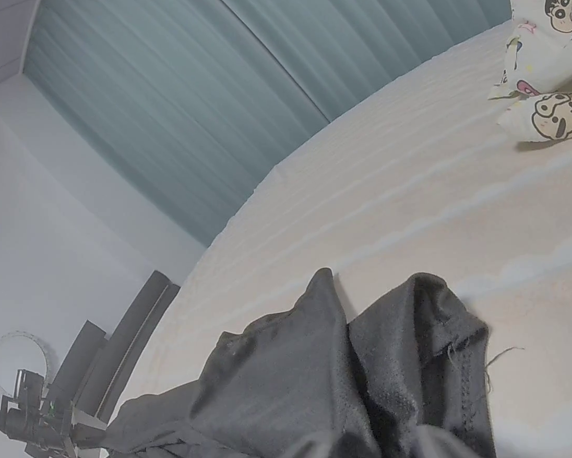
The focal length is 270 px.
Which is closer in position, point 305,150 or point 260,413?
point 260,413

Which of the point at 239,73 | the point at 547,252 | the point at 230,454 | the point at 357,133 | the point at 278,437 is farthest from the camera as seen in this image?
the point at 239,73

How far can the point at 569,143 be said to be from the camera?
121 millimetres

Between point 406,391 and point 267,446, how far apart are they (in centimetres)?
10.2

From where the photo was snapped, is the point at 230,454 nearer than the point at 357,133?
Yes

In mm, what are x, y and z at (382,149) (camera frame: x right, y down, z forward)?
(136, -123, 385)

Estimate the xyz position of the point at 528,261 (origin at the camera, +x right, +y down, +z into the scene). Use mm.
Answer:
(115, 10, 95)

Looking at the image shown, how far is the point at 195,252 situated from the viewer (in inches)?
98.76

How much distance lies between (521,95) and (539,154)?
135 mm

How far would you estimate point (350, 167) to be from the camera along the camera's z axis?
16.91 inches

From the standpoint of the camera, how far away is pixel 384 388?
101 mm

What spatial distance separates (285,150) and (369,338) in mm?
1746

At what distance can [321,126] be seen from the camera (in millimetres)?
1599

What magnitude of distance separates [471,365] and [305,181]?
54.2 cm

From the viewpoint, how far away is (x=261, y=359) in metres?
0.223

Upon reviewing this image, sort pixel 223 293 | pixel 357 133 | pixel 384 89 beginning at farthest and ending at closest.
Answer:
pixel 384 89 → pixel 357 133 → pixel 223 293

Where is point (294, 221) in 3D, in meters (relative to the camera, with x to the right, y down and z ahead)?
(0.012, -0.011, 0.431)

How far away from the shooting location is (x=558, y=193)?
10.5 cm

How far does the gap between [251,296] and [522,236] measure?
0.300 metres

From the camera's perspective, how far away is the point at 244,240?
618mm

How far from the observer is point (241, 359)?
24.7 cm

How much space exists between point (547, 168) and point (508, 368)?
0.459 ft

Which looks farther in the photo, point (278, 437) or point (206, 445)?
point (206, 445)
